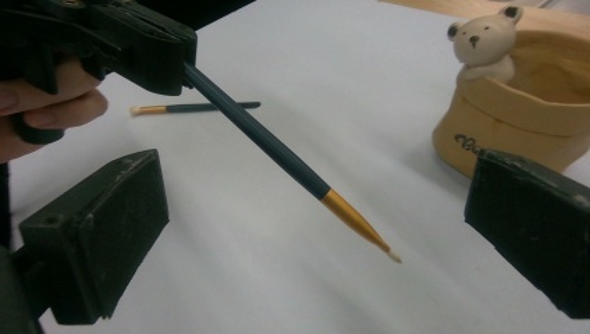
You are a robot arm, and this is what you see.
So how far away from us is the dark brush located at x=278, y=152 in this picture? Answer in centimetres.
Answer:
12 cm
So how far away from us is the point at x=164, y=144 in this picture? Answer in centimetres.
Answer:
30 cm
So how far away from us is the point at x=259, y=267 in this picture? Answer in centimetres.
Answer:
20 cm
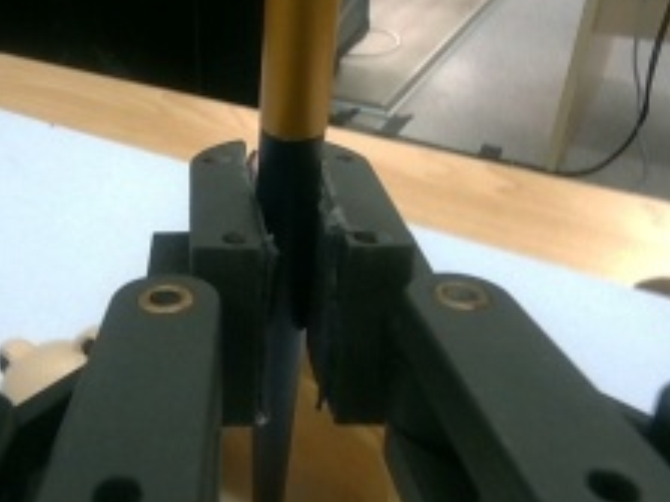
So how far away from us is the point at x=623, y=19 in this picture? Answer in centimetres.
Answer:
134 cm
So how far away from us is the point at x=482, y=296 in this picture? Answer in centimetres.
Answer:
8 cm
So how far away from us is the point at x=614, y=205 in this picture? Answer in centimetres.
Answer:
37 cm
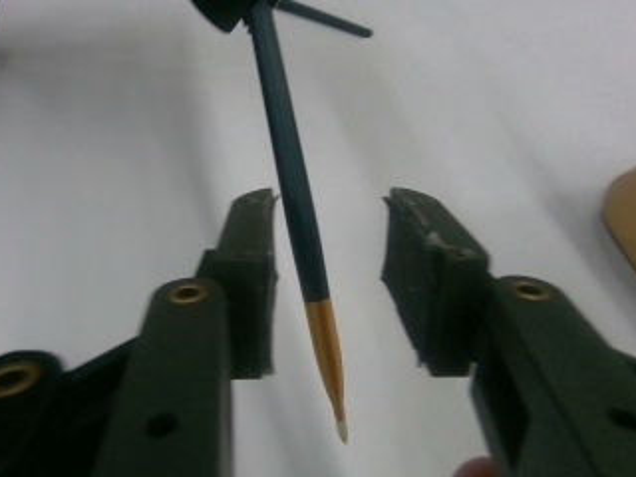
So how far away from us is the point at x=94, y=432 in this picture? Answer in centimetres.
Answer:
6 cm
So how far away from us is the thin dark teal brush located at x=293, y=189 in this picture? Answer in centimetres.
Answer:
11 cm
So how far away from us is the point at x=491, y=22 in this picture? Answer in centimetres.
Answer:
30 cm
